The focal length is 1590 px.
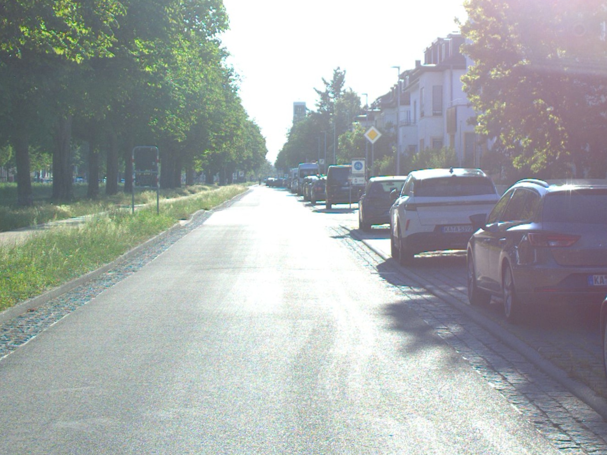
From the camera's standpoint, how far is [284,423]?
935 centimetres

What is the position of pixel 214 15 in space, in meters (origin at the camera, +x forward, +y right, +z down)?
(62.46, -3.50, -8.31)

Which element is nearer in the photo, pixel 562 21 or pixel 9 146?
pixel 562 21

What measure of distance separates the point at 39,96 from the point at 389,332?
3768 centimetres

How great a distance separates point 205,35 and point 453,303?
48.3 meters

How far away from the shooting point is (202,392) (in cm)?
1059

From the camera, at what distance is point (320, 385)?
11249mm

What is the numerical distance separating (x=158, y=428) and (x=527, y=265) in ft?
23.0

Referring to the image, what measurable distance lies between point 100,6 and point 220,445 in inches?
1077

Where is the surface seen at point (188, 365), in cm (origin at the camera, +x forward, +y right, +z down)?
(1212, -88, 105)

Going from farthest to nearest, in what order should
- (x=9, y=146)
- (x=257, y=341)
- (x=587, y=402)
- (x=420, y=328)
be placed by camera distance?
(x=9, y=146)
(x=420, y=328)
(x=257, y=341)
(x=587, y=402)

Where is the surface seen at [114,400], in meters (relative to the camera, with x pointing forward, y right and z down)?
(10.50, -1.25, 1.13)

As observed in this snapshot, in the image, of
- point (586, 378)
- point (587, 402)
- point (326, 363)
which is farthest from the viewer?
point (326, 363)

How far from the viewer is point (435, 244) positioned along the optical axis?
26429 millimetres

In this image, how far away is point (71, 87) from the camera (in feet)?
191

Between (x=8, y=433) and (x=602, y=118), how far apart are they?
3351cm

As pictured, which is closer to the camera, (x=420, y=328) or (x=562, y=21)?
(x=420, y=328)

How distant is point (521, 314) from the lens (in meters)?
15.7

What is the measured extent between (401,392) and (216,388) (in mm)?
1263

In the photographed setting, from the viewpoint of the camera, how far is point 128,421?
9576 millimetres

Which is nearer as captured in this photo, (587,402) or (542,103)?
(587,402)

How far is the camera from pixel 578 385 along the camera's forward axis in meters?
11.4

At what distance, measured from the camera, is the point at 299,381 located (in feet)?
37.2
